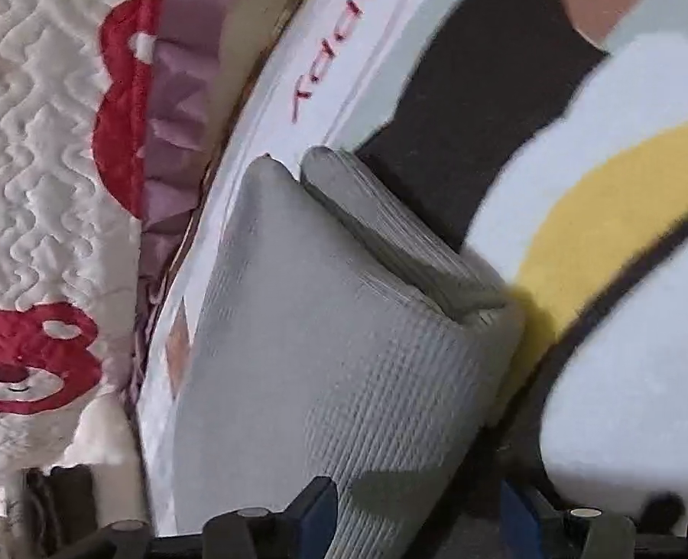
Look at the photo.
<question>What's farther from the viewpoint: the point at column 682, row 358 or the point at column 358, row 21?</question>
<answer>The point at column 358, row 21</answer>
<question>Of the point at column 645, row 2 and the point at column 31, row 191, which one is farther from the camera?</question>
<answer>The point at column 31, row 191</answer>
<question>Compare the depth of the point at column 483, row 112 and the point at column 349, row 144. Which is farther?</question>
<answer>The point at column 349, row 144</answer>
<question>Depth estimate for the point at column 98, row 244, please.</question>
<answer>About 18.2 in</answer>
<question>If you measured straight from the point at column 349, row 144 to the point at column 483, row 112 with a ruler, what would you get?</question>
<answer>About 3.4 in</answer>
